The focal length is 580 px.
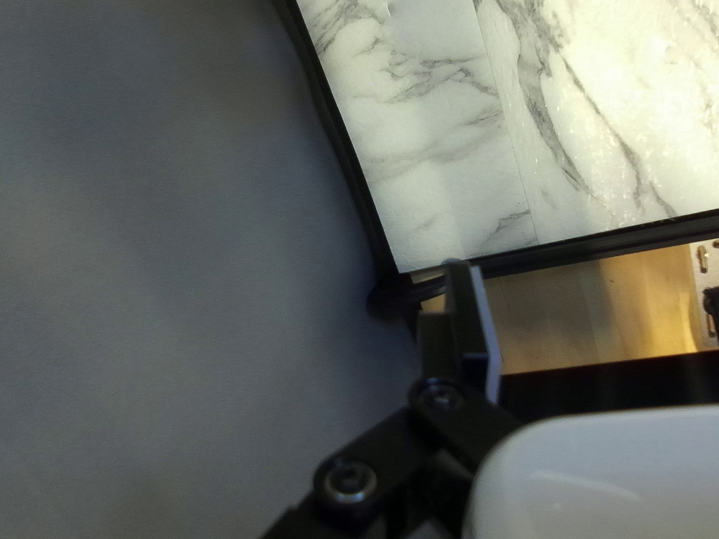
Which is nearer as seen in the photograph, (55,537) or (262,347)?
(55,537)

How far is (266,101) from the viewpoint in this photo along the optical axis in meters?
0.53

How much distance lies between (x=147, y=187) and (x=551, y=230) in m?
0.38

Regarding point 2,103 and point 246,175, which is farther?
point 246,175

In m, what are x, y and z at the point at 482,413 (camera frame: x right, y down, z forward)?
(0.021, 0.024, 0.096)

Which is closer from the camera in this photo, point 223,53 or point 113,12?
point 113,12

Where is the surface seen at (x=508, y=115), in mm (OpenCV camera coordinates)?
(138, -143, 532)

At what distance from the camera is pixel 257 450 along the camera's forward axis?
434 millimetres

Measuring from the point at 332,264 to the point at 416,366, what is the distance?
21.2cm

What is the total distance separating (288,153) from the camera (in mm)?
547

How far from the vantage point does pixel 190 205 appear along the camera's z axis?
1.382ft

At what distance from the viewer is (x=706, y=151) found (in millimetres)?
489

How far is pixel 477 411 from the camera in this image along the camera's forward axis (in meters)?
0.10

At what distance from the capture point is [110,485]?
0.33 meters

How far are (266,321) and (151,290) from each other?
0.380ft

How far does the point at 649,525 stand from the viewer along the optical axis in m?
0.06

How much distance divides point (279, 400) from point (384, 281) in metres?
0.22

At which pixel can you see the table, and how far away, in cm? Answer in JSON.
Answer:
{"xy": [438, 127], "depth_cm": 55.9}
